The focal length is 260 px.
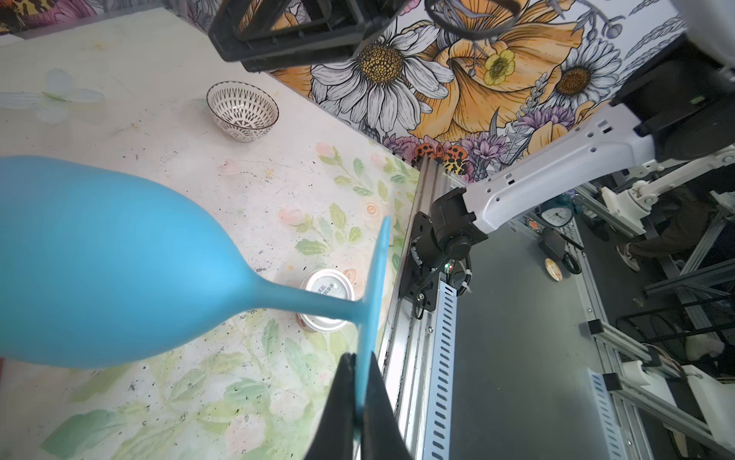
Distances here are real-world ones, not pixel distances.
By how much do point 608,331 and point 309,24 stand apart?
0.833m

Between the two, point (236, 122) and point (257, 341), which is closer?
point (257, 341)

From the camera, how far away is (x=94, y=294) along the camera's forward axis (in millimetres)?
85

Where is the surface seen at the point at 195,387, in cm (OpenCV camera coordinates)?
(-17.7, 16.8, 28.0)

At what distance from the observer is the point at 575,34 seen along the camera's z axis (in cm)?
47.2

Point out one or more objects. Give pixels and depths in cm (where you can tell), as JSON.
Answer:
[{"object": "patterned bowl", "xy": [243, 111], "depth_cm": 49.2}, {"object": "worktop", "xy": [158, 131], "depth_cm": 42.2}, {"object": "blue glass", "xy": [120, 259]}]

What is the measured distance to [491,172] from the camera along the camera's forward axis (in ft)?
2.269

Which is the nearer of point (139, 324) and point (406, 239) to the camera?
point (139, 324)

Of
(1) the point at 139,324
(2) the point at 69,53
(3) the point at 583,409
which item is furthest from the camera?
(3) the point at 583,409

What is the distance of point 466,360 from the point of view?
43.4cm

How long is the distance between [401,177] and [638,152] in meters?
0.398

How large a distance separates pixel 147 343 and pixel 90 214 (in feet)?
0.155

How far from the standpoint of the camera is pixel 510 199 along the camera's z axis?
1.173ft

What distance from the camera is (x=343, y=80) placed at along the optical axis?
652mm

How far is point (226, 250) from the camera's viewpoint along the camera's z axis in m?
0.111

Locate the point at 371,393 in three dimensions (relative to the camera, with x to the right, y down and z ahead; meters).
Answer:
(0.004, 0.045, 0.072)

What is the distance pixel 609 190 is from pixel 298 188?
132.4cm

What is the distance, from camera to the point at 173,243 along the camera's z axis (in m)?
0.097
